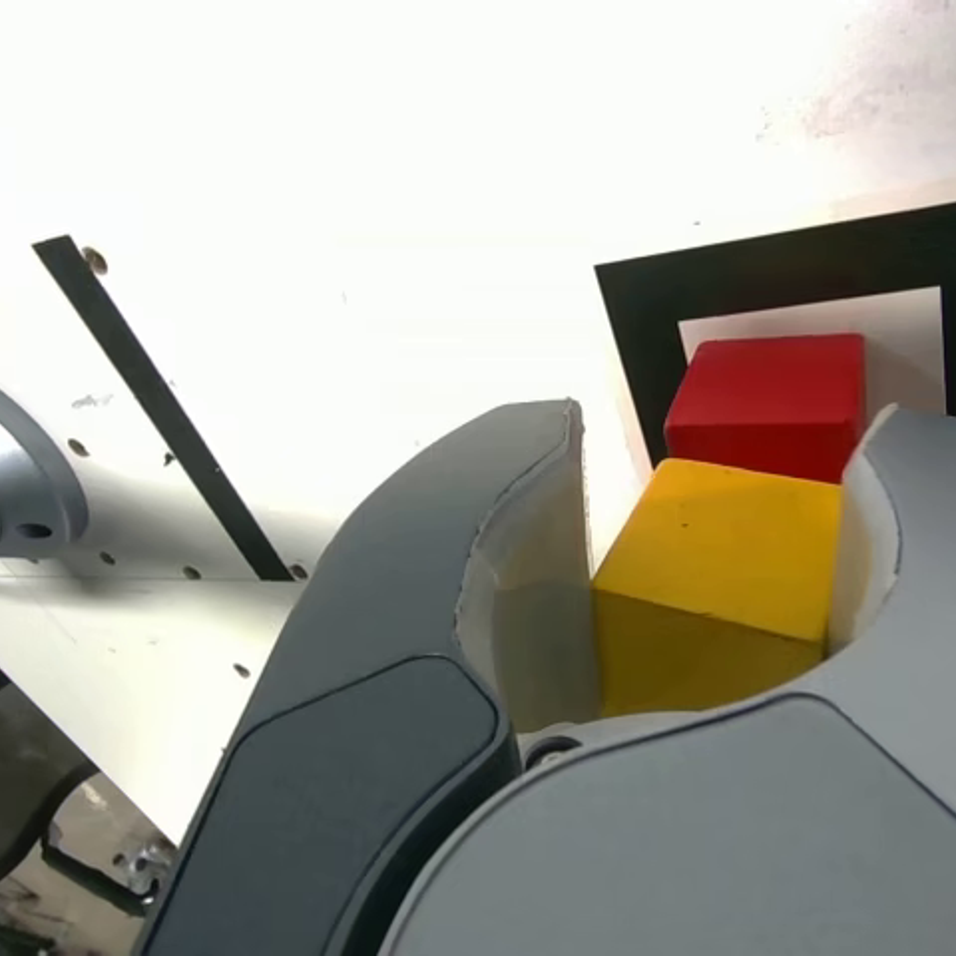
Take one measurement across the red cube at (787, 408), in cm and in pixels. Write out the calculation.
Actual span ≈ 4.1 cm
Endpoints: (672, 408), (865, 408)
Span in pixels = 865 - 672 = 193 px
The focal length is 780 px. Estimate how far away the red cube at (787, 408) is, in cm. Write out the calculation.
Depth = focal length * actual span / span in pixels = 780 * 4.1 / 193 = 16.6 cm
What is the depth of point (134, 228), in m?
0.236
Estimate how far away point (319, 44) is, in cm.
18.4
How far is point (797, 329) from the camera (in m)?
0.189
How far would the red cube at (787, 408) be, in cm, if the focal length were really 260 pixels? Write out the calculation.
Depth = focal length * actual span / span in pixels = 260 * 4.1 / 193 = 5.5 cm
